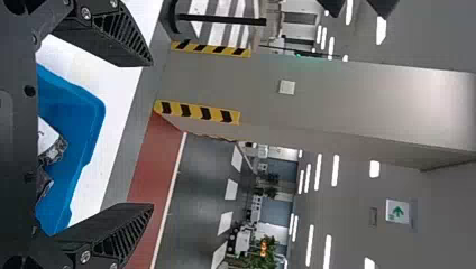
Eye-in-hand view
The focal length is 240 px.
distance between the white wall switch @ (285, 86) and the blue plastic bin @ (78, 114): 183.6 centimetres.
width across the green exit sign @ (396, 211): 23.0 centimetres.
